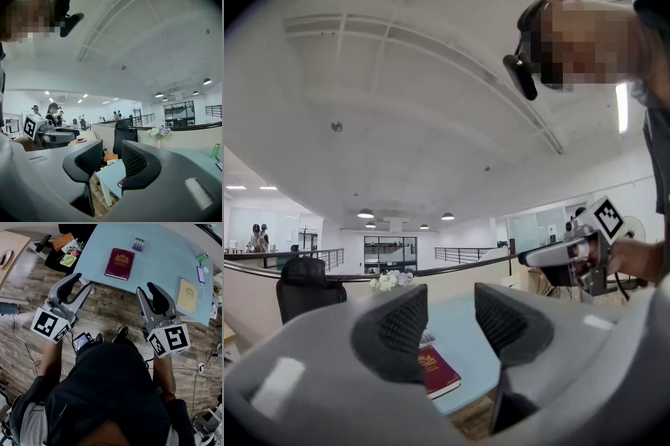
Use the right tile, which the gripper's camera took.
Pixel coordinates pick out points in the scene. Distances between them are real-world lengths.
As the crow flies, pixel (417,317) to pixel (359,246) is 7.80 m.
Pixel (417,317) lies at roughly 0.09 m from the camera.
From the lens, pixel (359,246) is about 6.22 m away.
